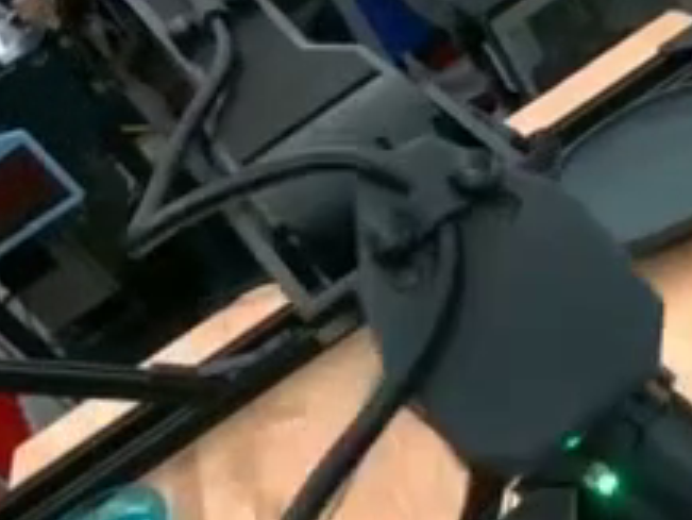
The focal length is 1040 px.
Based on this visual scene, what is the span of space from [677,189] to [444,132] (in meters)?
0.44

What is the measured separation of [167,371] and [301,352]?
0.10m

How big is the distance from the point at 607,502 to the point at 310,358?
586 millimetres

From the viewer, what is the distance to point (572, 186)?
0.78m

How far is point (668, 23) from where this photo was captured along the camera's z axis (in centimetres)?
93.4

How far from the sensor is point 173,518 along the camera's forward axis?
0.78m

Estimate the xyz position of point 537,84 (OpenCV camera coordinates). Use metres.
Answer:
(0.463, -0.426, 2.508)

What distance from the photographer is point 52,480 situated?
0.89 m

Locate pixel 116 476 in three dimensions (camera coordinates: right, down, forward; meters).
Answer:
(-0.170, 0.168, 0.851)

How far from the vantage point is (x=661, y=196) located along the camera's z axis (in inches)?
27.61

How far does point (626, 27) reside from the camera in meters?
2.60

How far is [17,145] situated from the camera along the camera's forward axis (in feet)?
8.58

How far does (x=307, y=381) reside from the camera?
0.82 metres

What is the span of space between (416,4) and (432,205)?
261.9cm

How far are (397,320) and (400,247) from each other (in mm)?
16

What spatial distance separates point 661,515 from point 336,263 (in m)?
0.11

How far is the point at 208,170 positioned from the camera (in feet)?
1.07

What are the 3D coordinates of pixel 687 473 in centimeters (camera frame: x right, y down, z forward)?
(9.0, 5.7, 26.3)
